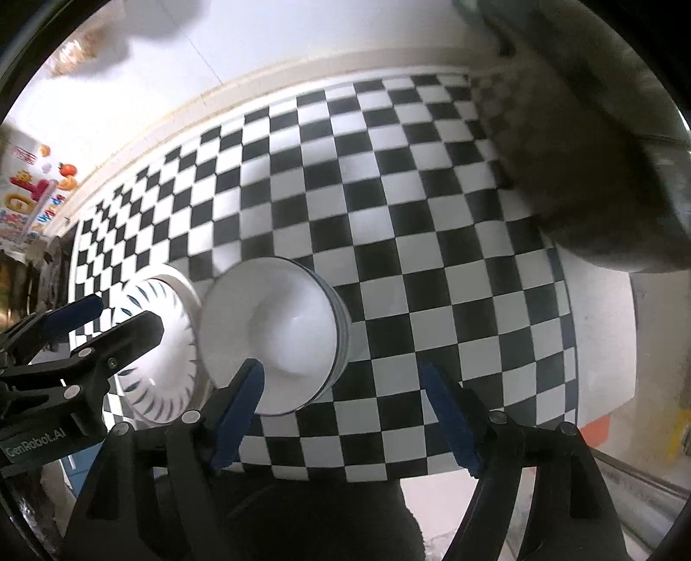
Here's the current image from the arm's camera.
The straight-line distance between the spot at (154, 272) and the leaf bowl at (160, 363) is 0.118 metres.
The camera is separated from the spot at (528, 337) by 0.232 metres.
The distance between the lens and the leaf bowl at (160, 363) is 0.281 metres.
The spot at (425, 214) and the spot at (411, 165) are 0.065 metres apart.
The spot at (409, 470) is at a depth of 0.238 metres.
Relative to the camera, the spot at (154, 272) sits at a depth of 0.273 metres.
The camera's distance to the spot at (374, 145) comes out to 0.292 metres.
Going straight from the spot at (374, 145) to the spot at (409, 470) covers 0.382 metres.
